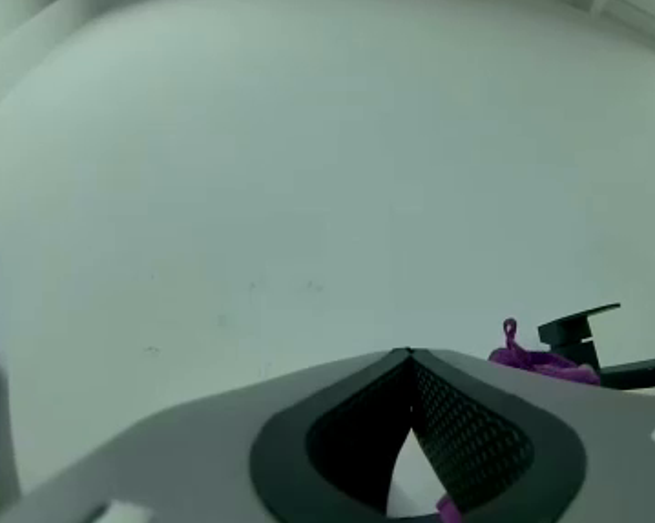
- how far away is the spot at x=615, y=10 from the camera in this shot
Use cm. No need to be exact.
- 88 centimetres
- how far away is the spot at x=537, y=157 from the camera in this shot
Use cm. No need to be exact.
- 37 centimetres
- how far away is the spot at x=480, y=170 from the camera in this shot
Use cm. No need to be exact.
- 37 centimetres
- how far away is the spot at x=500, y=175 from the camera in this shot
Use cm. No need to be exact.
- 36 centimetres
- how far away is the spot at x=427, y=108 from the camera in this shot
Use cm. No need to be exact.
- 45 centimetres
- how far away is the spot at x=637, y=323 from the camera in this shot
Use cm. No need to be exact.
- 23 centimetres
